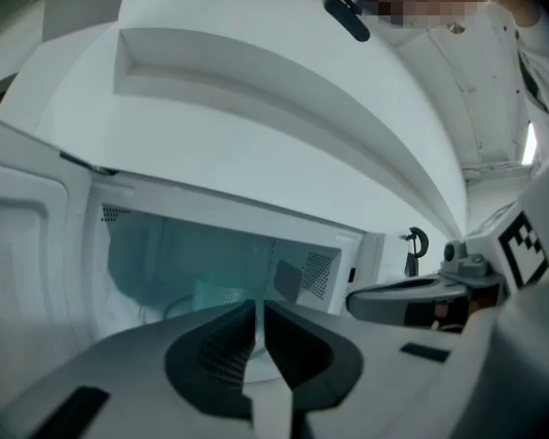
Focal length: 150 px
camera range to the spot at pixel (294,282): 0.280 m.
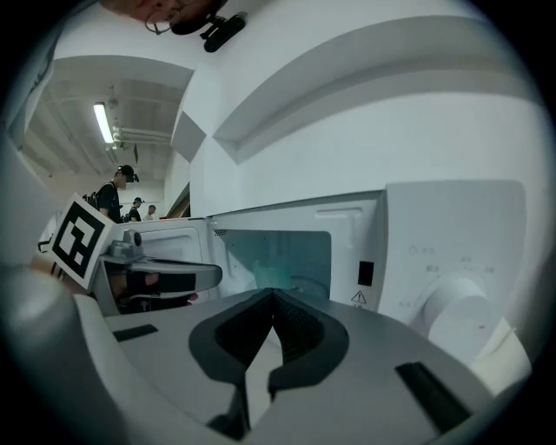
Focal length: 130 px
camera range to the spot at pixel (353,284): 0.100 m.
